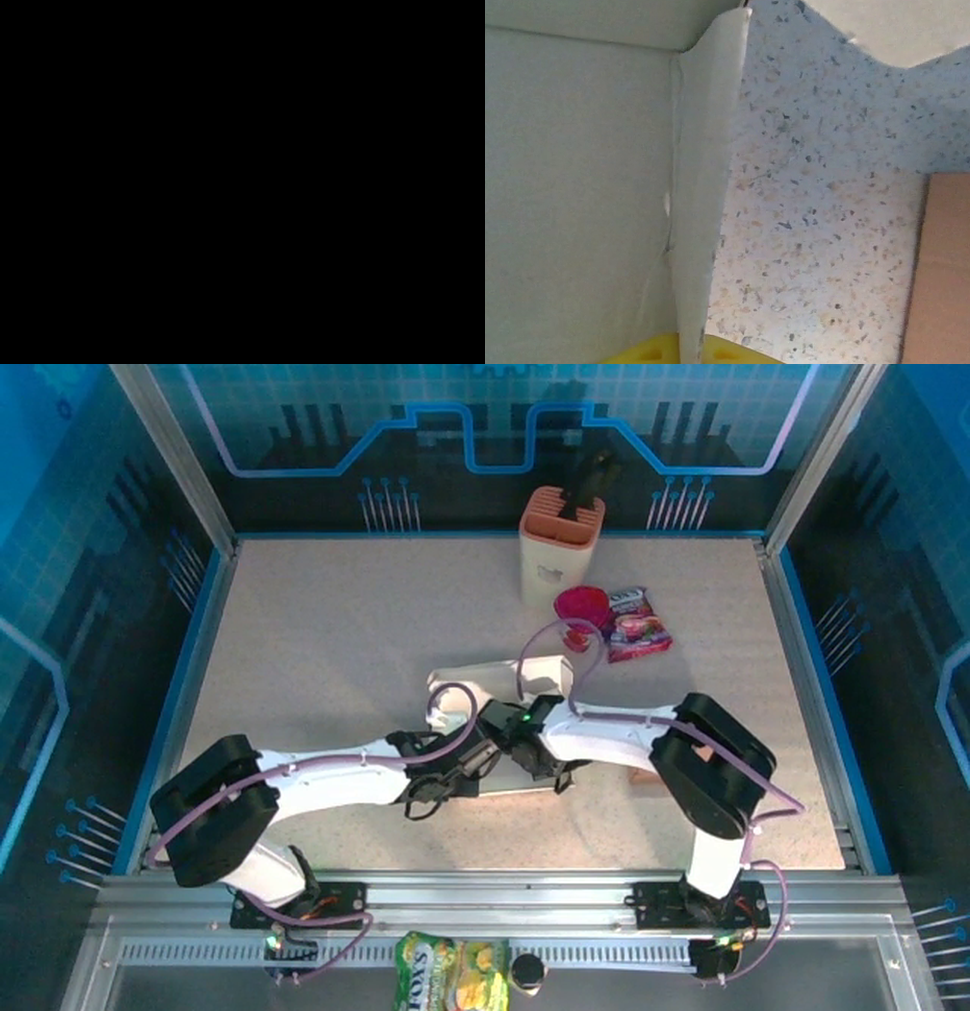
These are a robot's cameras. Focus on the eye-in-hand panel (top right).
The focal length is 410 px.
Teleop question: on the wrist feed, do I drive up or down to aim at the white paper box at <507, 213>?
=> up
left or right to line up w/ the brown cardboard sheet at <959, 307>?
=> right
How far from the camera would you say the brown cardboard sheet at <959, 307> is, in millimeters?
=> 139
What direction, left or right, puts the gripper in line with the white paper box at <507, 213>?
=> left
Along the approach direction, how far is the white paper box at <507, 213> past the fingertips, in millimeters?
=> 18
